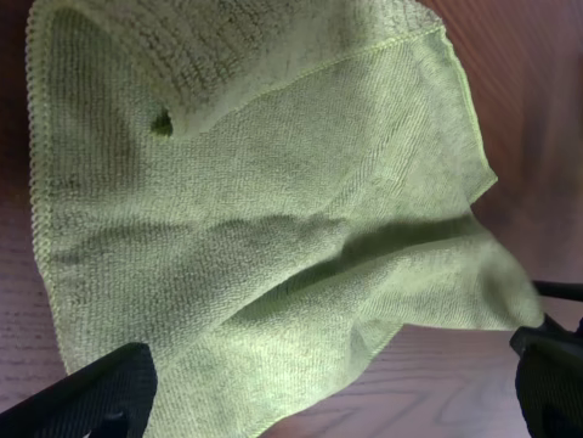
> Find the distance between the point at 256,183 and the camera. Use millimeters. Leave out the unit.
174
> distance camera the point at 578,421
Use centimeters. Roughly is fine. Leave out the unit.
6
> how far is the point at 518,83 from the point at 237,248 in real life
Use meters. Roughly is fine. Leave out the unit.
0.28
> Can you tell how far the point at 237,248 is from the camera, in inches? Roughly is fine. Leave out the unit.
7
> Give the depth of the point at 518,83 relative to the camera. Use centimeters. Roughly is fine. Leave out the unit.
31
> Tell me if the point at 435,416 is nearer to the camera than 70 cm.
Yes.
